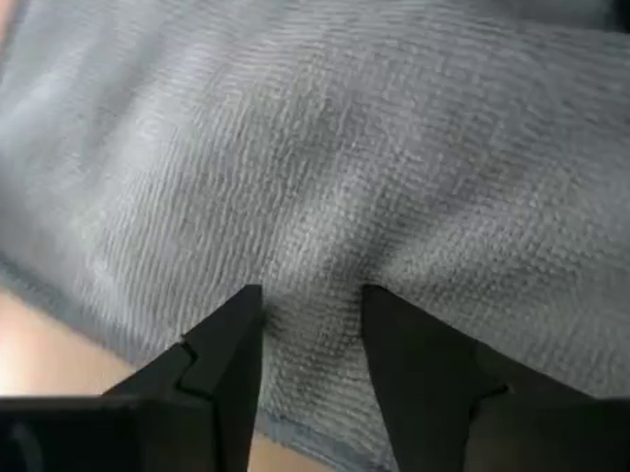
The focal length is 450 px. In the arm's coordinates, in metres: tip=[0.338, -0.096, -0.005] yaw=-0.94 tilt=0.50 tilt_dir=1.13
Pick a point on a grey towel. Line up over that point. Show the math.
Grey towel: at (314, 272)
Where the gripper would land: (314, 305)
Gap right in the picture ~ 0.001 m
Gap up in the picture ~ 0.008 m
Picture right, in the arm's axes = (cos(yaw), sin(yaw)) = (cos(-0.94), sin(-0.94)) = (0.590, -0.808)
Picture up, in the arm's axes = (-sin(yaw), cos(yaw)) = (0.808, 0.590)
Move = gap right * picture right + gap up * picture up = 0.001 * (0.590, -0.808) + 0.008 * (0.808, 0.590) = (0.007, 0.004) m
New position = tip + move = (0.338, -0.096) + (0.007, 0.004) = (0.345, -0.092) m
Distance to move = sqrt(0.007**2 + 0.004**2) = 0.008 m
Lined up before moving (within 0.02 m)? 0.008 < 0.02, so yes
